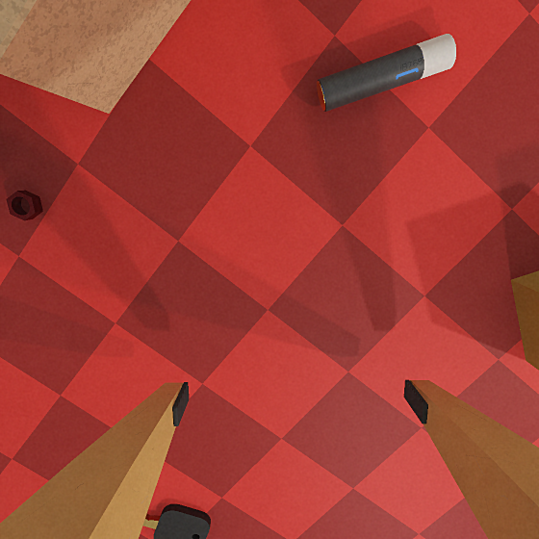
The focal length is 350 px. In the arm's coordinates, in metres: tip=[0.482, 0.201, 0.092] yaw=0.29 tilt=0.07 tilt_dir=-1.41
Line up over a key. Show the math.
Key: pixel (179, 523)
Going straight down, the gripper lands at: (293, 364)
Offset right in the picture ≈ -0.057 m
Offset up in the picture ≈ -0.086 m
Picture right, in the arm's axes = (cos(yaw), sin(yaw)) = (cos(0.29), sin(0.29)) = (0.958, 0.286)
Picture up, in the arm's axes = (-sin(yaw), cos(yaw)) = (-0.286, 0.958)
Move = offset right · picture right + offset up · picture up = -0.057 · (0.958, 0.286) + (-0.086) · (-0.286, 0.958) = (-0.030, -0.099) m
Target = tip + move = (0.482, 0.201) + (-0.030, -0.099) = (0.452, 0.102) m
Distance to move = √((-0.030)² + (-0.099)²) = 0.103 m
Lined up before moving (within 0.02 m)? 0.103 ≥ 0.02, so no
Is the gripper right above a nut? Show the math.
Nut: pixel (17, 208)
Going straight down, the gripper lands at: (293, 364)
Offset right in the picture ≈ -0.107 m
Offset up in the picture ≈ 0.069 m
Picture right, in the arm's axes = (cos(yaw), sin(yaw)) = (cos(0.29), sin(0.29)) = (0.958, 0.286)
Picture up, in the arm's axes = (-sin(yaw), cos(yaw)) = (-0.286, 0.958)
Move = offset right · picture right + offset up · picture up = -0.107 · (0.958, 0.286) + 0.069 · (-0.286, 0.958) = (-0.122, 0.036) m
Target = tip + move = (0.482, 0.201) + (-0.122, 0.036) = (0.360, 0.237) m
Distance to move = √((-0.122)² + 0.036²) = 0.127 m
Lined up (within 0.02 m)? 0.127 ≥ 0.02, so no
